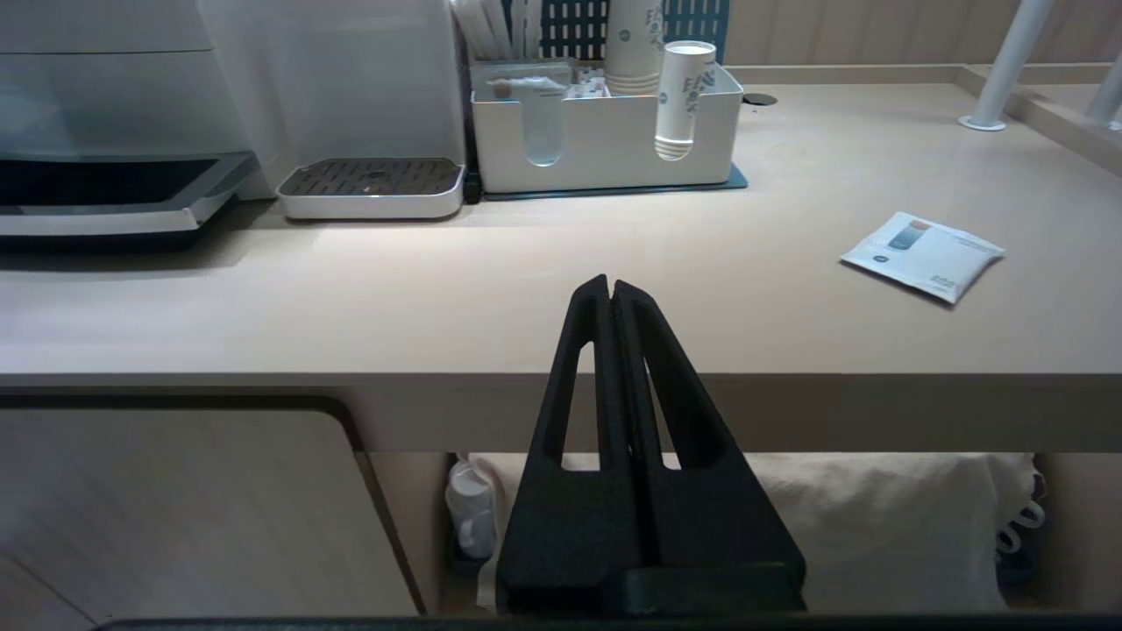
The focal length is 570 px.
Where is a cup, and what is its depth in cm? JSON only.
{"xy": [687, 80], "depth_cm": 57.5}
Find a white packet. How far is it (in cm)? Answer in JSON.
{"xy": [921, 252], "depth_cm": 51.7}
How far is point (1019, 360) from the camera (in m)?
0.412
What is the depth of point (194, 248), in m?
0.558
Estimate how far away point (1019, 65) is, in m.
0.722
